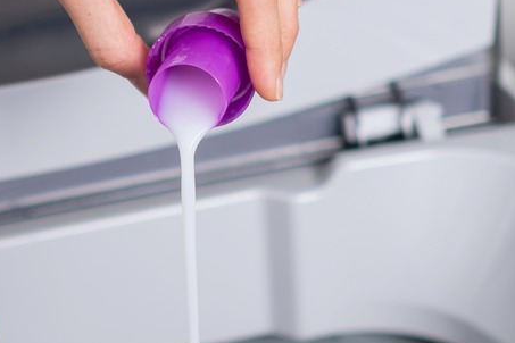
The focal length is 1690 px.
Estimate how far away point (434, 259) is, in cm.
86.7
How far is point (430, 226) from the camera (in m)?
0.86
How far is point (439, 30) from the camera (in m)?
0.87
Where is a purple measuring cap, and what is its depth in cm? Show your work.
Location: (205, 56)
Edge pixels: (159, 36), (254, 88)
Apparent span = sqrt((254 - 159)**2 + (88 - 36)**2) = 108 px
Real span ~ 4.2 cm
Depth = focal length * real span / apparent span = 1690 * 4.2 / 108 = 65.7 cm
